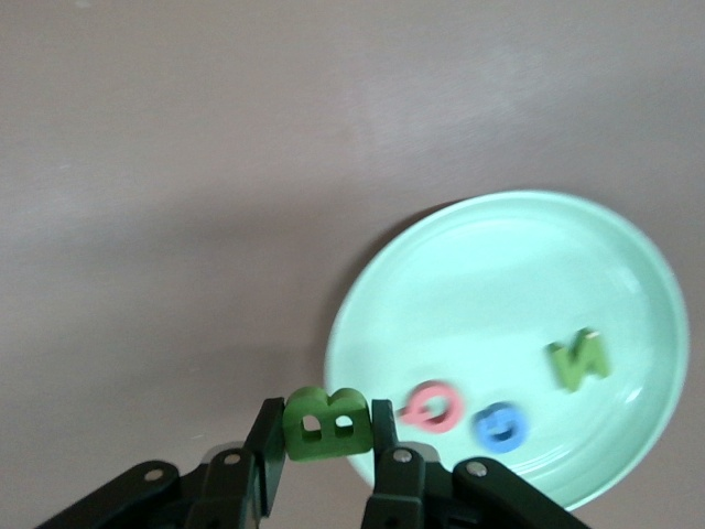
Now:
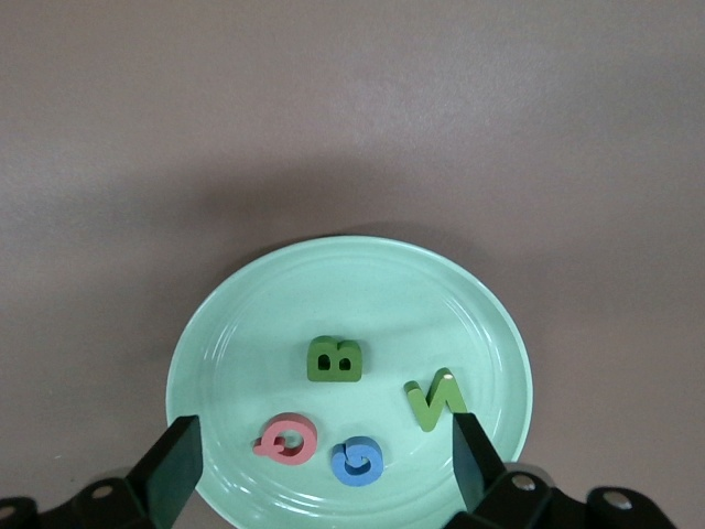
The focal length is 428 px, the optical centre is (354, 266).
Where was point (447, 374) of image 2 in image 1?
[589, 333]
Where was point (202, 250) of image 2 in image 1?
[350, 220]
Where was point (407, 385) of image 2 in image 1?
[549, 347]
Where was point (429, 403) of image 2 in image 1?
[571, 364]
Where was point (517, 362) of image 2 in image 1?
[669, 313]
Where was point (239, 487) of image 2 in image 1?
hidden
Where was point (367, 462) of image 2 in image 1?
[509, 428]
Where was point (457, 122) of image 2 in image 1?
[598, 83]
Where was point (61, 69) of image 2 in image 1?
[222, 51]
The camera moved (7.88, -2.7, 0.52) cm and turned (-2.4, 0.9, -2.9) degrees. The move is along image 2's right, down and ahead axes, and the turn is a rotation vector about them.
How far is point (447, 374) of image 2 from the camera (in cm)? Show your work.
Match in image 1: (589, 333)
Lens distortion: small
Corrected for the turn = (589, 333) rotated by (2.4, -0.9, 2.9) degrees = (576, 326)
Parallax in x = 576 - 447 = 129 px
Pixels from centre = 576 - 354 = 222 px
Depth = (focal length × move right - pixels from centre × move ahead) / parallax = (428 × 7.88 - 222 × 0.52) / 129 = (3372.64 - 115.44) / 129 = 3257.2 / 129 = 25.2 cm
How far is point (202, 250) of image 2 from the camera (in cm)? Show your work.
Match in image 1: (350, 220)
Lens distortion: small
Corrected for the turn = (350, 220) rotated by (2.4, -0.9, 2.9) degrees = (346, 201)
Parallax in x = 346 - 202 = 144 px
Pixels from centre = 346 - 354 = -8 px
Depth = (focal length × move right - pixels from centre × move ahead) / parallax = (428 × 7.88 - (-8) × 0.52) / 144 = (3372.64 - (-4.16)) / 144 = 3376.8 / 144 = 23.5 cm
